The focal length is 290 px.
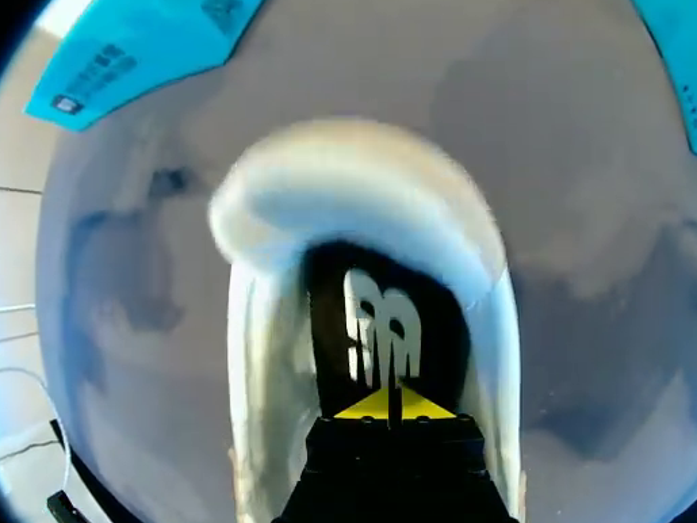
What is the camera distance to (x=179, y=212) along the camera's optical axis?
18.6 centimetres

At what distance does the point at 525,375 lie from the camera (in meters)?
0.13

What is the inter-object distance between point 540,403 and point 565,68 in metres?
0.23

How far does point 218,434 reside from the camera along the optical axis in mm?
177

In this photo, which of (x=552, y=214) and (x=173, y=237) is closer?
(x=552, y=214)

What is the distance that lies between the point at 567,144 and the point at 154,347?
0.34 metres

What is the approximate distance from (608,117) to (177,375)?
375 millimetres

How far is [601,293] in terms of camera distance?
0.12 metres

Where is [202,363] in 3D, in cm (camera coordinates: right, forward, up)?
(-10.9, 17.9, -7.0)

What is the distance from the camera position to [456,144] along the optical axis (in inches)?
5.61

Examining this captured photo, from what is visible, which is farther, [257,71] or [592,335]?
[257,71]

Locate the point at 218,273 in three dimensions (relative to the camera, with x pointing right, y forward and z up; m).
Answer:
(-0.086, 0.175, -0.006)

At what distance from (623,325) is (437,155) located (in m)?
0.16

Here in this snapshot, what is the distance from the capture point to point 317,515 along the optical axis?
0.05m

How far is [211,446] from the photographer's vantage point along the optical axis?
0.18 meters

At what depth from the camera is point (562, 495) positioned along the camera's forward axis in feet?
0.38

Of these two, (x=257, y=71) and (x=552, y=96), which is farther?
(x=257, y=71)

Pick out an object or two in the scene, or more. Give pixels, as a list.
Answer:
- insole [379, 331]
